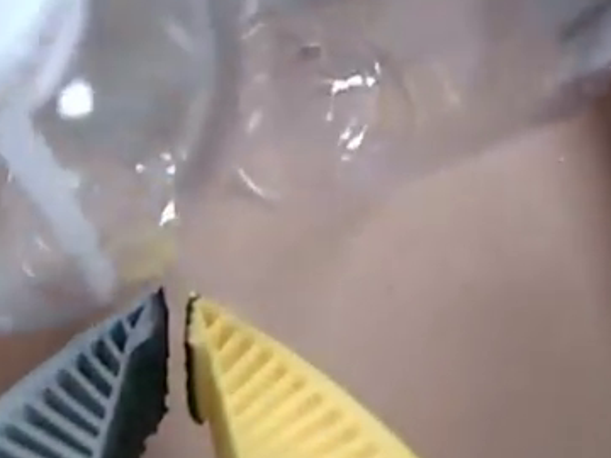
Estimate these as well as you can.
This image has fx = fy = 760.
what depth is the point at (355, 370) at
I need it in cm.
I'd say 14.5 cm.

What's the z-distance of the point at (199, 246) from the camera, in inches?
It's about 5.6 in away.

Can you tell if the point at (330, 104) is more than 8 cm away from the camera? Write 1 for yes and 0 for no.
1

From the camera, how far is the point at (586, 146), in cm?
I'd say 15.7 cm.

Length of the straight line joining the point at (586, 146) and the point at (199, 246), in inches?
Estimated: 3.1 in.

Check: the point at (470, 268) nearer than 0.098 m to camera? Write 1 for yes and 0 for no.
0

